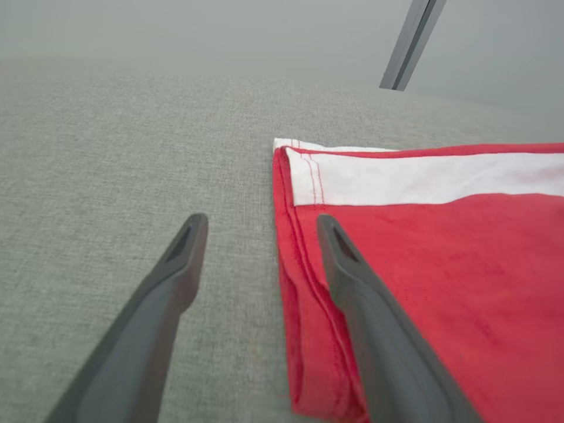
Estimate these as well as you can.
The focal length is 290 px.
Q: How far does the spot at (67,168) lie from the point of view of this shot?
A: 176 millimeters
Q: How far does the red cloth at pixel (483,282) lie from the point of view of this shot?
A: 144 millimeters
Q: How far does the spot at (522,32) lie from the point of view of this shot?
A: 557 millimeters
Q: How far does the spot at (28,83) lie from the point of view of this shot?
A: 254 millimeters
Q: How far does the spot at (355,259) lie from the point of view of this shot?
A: 83 millimeters
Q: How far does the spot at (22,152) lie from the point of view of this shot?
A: 184 millimeters
